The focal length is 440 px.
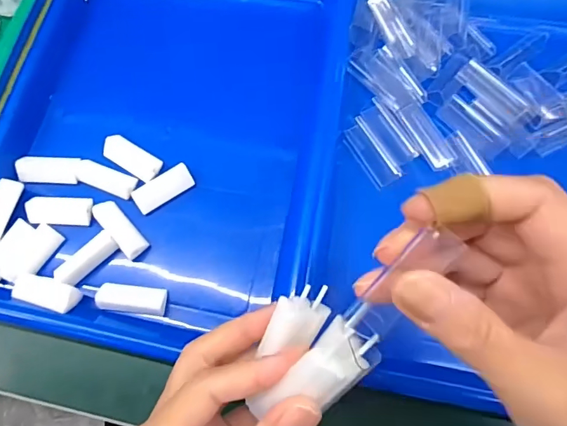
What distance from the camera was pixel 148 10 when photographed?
0.390m

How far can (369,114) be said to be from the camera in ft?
1.164

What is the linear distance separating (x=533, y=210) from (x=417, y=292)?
0.050 metres

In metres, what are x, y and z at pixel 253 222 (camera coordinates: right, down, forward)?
(-0.025, 0.007, 0.335)

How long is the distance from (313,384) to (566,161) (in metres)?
0.273

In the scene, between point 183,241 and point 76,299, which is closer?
point 76,299

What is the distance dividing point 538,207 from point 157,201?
0.784 ft

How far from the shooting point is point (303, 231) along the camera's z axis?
29.9cm

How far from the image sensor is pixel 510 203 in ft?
0.567

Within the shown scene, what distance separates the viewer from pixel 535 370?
0.163m

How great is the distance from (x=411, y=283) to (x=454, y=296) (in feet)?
0.051

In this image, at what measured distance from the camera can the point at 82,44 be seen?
0.369 m

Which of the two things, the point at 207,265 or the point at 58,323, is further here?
the point at 207,265

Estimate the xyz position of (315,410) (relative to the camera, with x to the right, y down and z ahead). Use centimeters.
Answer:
(1.3, 8.7, 20.1)

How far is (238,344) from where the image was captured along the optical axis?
0.229m

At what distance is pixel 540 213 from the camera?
0.171 metres

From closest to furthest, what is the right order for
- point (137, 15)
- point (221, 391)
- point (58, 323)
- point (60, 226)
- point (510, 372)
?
point (510, 372)
point (221, 391)
point (58, 323)
point (60, 226)
point (137, 15)

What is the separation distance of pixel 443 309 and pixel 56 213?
0.877 feet

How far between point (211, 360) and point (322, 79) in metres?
0.219

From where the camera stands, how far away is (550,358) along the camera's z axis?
0.534ft

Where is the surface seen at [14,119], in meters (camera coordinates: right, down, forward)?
(-0.213, -0.074, 0.321)

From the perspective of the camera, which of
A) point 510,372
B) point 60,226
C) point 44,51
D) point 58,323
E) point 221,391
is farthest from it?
point 44,51

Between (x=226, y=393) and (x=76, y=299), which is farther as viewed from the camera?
(x=76, y=299)
